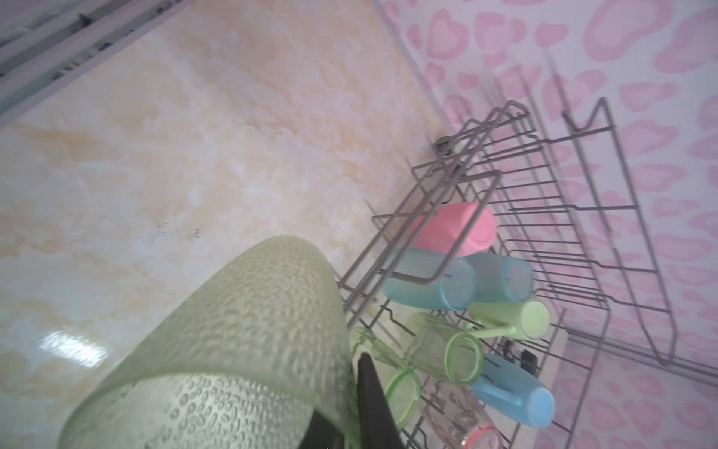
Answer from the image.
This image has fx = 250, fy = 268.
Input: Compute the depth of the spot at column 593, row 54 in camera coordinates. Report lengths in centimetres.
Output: I'd estimate 33.3 cm.
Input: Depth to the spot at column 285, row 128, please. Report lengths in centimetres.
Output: The camera is 34.2 cm from the spot at column 285, row 128.
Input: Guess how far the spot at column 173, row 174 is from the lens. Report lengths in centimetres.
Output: 28.1 cm or so.
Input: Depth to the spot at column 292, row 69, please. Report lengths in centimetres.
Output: 34.8 cm.
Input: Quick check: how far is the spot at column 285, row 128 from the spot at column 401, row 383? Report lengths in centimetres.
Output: Roughly 32.6 cm in a straight line.
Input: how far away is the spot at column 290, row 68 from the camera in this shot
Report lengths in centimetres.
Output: About 34.7 cm from the camera.
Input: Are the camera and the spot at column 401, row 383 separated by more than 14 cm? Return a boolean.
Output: True
